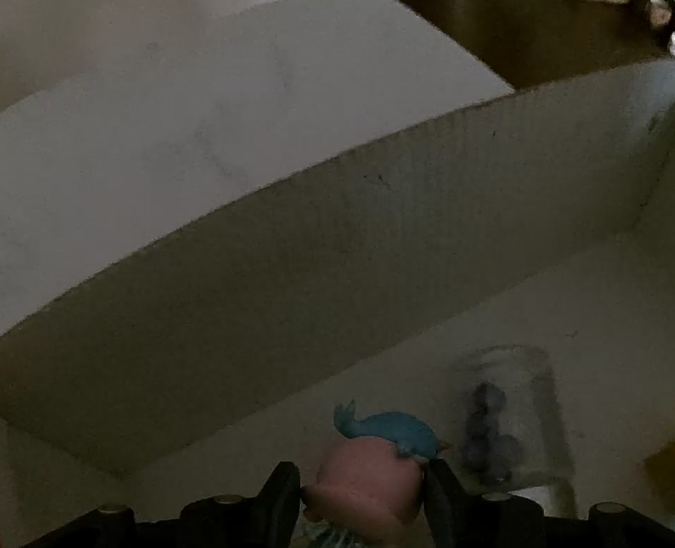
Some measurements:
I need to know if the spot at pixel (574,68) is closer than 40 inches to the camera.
nope
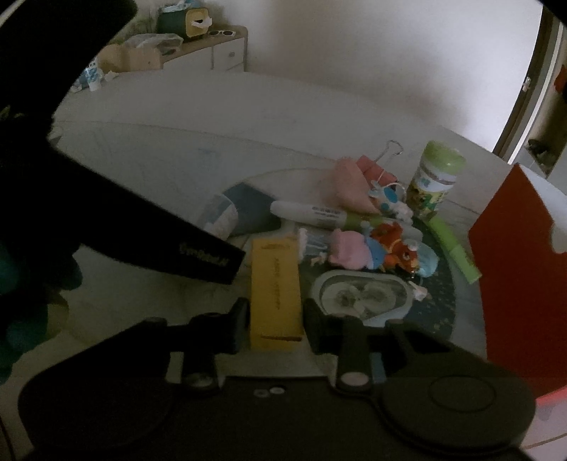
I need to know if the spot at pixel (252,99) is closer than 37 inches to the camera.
yep
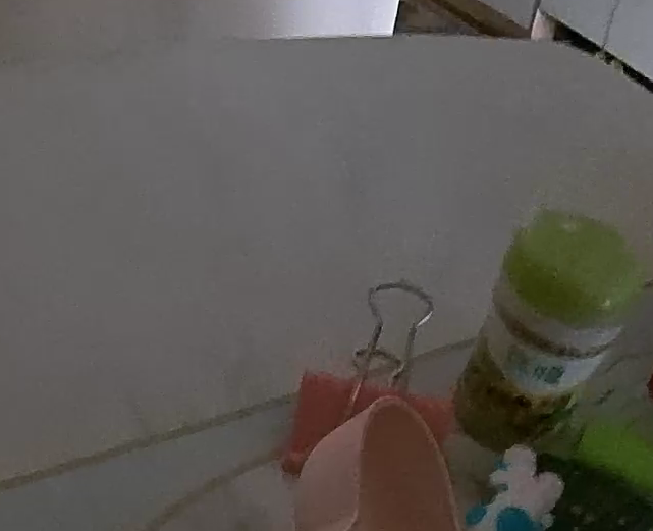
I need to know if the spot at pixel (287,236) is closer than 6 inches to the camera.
nope
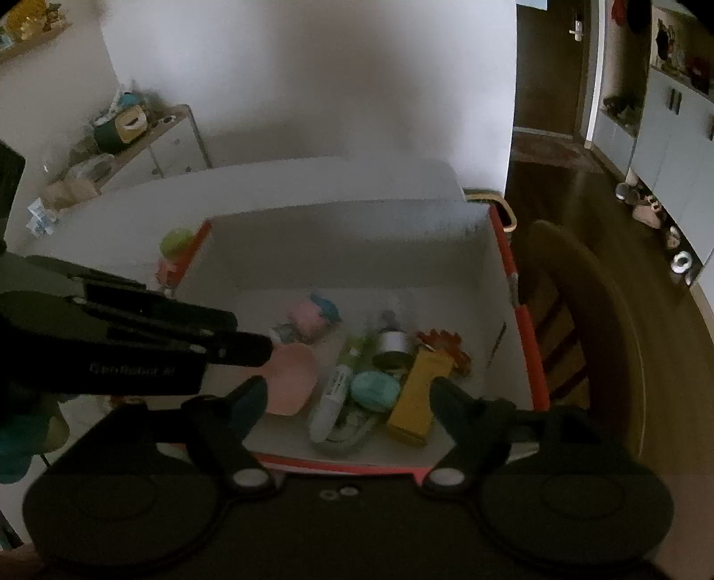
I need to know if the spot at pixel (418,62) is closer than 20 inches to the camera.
nope
